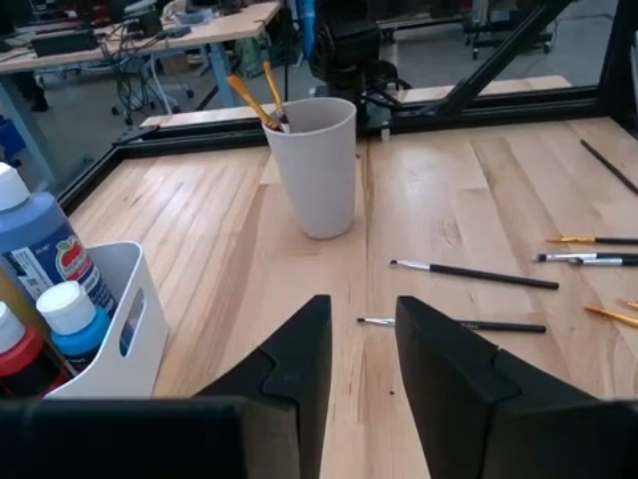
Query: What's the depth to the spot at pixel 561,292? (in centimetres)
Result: 34.1 cm.
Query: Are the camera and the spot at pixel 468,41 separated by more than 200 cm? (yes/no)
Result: Yes.
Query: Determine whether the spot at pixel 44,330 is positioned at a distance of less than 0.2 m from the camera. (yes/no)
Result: No.
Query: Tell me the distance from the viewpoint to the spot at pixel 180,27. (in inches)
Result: 75.6 in.
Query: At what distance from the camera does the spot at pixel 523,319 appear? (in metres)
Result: 0.325 m.
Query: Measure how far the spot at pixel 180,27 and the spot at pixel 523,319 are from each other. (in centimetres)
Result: 203.7 cm.
